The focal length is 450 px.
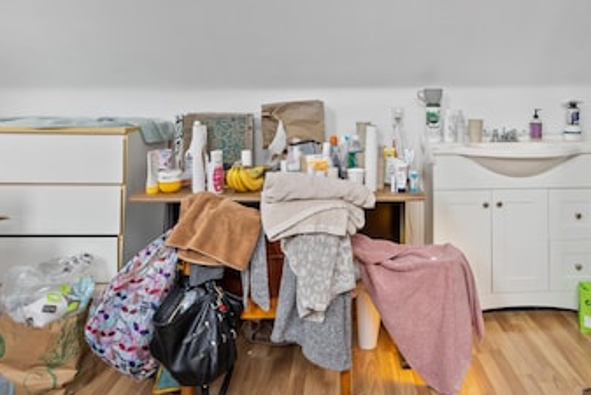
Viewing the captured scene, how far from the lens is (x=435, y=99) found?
96.4 inches

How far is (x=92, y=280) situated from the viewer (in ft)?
7.33

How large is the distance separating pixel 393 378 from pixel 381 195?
0.79 meters

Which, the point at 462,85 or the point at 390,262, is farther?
the point at 462,85

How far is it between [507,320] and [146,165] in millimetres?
2139

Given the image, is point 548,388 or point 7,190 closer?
point 548,388

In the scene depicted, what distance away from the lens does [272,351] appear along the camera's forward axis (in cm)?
234

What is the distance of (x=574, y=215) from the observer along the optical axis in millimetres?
2305

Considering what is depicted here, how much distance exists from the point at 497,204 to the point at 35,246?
2.31 m

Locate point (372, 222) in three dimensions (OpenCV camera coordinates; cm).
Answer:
(44, 12, 247)

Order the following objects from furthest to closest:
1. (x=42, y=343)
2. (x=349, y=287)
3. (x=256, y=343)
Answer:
(x=256, y=343)
(x=42, y=343)
(x=349, y=287)

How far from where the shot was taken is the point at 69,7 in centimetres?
229

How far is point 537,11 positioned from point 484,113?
68 centimetres

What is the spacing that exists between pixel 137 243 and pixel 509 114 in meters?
2.26

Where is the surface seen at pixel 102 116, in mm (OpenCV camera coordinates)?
(-1108, -499, 2765)

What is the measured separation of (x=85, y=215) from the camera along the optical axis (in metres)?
2.34

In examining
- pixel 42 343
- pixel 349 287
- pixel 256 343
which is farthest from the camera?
pixel 256 343

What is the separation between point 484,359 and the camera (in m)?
2.07

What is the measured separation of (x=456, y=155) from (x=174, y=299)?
59.7 inches

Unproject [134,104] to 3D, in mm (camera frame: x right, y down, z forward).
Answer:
(-932, -573, 2750)

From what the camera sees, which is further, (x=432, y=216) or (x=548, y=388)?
(x=432, y=216)

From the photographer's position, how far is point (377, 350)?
7.36ft

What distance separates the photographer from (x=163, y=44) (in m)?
2.43
